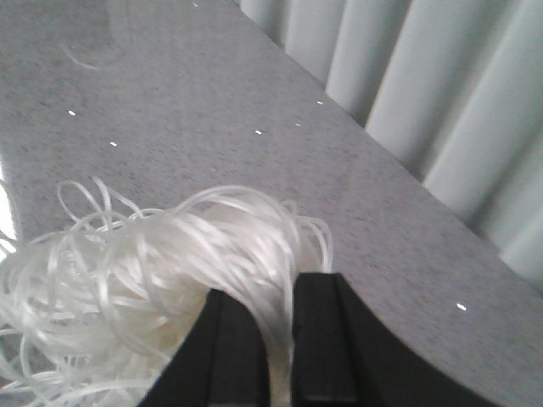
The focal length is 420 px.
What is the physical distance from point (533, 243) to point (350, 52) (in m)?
0.381

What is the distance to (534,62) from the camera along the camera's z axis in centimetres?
43.3

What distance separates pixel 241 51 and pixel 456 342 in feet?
2.014

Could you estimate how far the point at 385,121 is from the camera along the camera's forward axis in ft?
2.096

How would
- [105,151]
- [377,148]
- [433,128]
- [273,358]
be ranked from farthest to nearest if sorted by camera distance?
[377,148]
[433,128]
[105,151]
[273,358]

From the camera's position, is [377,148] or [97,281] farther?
[377,148]

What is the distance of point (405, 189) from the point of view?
0.588m

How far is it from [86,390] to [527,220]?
0.502 m

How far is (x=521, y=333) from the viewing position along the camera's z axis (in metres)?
0.451

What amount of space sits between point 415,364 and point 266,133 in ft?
1.891

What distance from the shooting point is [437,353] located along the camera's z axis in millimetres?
422

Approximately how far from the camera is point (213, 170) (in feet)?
1.849

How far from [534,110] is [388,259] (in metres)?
0.227

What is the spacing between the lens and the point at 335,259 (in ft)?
1.594

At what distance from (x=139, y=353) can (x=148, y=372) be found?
1.3 centimetres

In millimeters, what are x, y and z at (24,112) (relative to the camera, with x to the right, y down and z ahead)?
(-343, -114, 592)

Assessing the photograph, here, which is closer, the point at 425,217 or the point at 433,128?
the point at 425,217

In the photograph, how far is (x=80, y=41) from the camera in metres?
0.744

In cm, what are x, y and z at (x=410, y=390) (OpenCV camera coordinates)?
(2.2, 3.0, 6.5)

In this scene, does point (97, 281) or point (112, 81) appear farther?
point (112, 81)

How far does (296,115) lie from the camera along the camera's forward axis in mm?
678

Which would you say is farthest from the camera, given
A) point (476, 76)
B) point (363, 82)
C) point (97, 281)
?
point (363, 82)

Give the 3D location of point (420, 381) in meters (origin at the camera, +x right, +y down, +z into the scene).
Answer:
(0.024, 0.030, 0.067)
